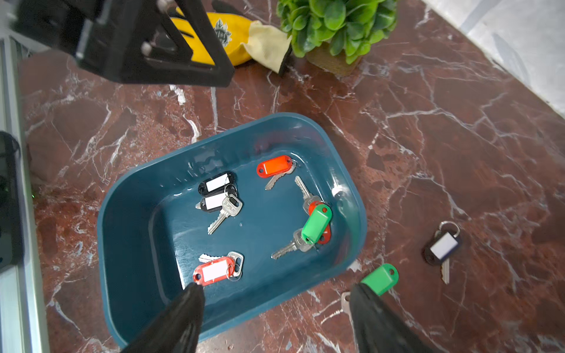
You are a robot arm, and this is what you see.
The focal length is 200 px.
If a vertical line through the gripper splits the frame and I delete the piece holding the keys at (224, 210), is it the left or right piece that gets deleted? Left.
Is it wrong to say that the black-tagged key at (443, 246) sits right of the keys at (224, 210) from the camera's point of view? No.
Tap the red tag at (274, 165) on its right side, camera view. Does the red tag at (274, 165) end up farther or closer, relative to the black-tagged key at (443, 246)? Farther.
